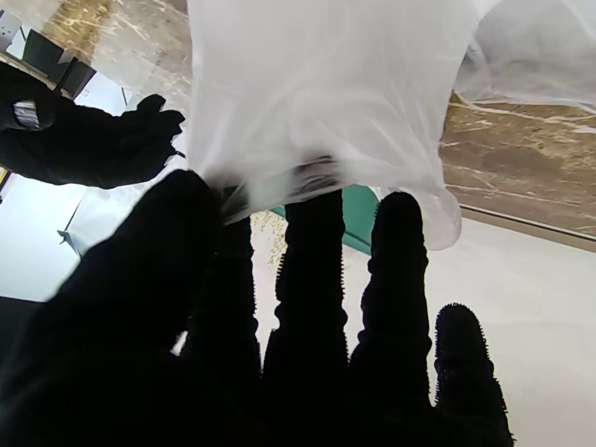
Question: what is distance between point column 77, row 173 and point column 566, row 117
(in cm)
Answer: 37.2 cm

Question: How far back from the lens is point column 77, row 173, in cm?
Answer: 23.5 cm

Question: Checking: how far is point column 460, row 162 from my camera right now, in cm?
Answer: 42.3 cm

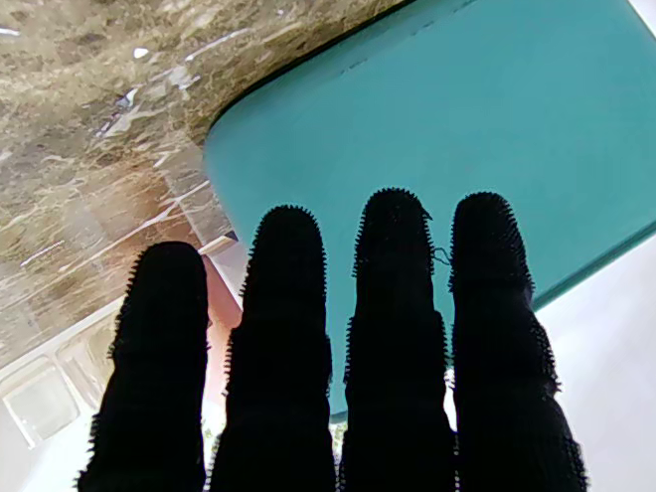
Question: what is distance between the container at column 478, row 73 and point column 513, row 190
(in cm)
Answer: 5.7 cm

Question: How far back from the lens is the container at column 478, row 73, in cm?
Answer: 24.0 cm

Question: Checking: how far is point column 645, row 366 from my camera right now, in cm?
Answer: 57.5 cm

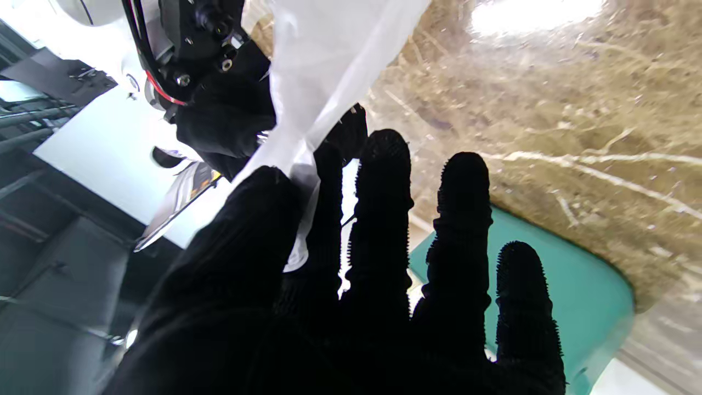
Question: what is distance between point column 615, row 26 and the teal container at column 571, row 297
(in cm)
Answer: 24.7 cm

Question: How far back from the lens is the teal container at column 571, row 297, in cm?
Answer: 29.1 cm

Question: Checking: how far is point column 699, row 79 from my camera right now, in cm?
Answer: 13.3 cm

